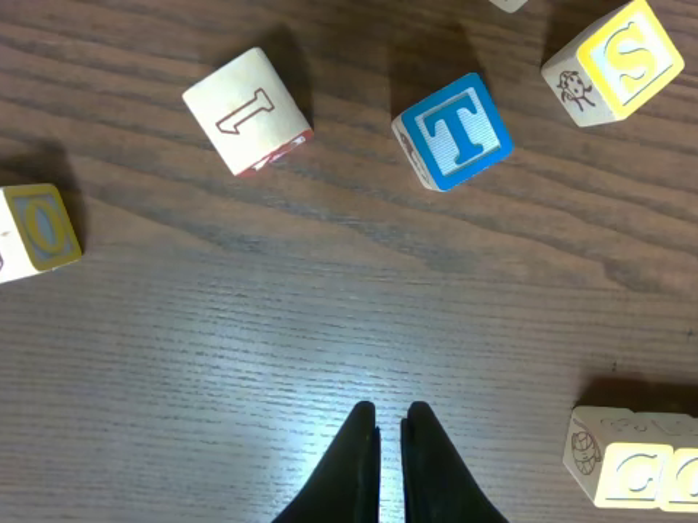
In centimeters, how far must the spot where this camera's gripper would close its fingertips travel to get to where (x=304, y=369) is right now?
11.3

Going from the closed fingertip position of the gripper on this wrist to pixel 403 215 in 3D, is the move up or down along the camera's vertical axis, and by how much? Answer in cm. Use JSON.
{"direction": "up", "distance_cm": 5.2}

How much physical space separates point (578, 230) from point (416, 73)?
0.307ft

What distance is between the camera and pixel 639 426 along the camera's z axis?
0.193 metres

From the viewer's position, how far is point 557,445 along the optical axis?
214mm

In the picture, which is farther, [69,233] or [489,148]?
[69,233]

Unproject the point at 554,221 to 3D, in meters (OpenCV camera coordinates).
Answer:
(0.087, -0.017, 0.193)

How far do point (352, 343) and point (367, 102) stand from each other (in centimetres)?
9.9

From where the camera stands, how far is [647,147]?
0.187 meters

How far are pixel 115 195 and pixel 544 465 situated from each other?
22.1 centimetres

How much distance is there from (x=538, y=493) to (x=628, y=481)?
0.047m

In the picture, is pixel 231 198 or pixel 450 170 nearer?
pixel 450 170

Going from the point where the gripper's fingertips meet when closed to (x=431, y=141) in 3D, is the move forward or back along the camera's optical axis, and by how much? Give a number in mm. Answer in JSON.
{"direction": "forward", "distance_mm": 62}

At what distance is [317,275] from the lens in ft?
0.644

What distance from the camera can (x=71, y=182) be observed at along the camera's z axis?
0.188 metres

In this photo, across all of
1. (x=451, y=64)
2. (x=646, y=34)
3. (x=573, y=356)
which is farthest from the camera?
(x=573, y=356)

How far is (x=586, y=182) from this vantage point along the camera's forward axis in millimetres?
190

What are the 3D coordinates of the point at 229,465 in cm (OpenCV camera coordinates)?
(-5.2, 9.0, 21.2)

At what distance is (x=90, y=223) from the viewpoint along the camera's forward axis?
19.1 cm

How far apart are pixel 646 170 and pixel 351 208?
4.95 inches

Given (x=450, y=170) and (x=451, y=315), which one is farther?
(x=451, y=315)

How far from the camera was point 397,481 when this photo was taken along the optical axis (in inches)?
8.50

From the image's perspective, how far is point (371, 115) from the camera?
184mm

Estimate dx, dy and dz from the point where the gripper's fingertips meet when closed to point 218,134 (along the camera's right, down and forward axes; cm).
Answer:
(-4.8, -7.5, 6.1)

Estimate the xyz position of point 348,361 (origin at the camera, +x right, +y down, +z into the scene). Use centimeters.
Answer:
(0.0, 4.3, 20.4)

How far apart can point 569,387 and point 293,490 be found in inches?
5.28

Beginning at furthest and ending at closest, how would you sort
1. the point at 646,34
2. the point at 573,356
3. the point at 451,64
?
the point at 573,356, the point at 451,64, the point at 646,34
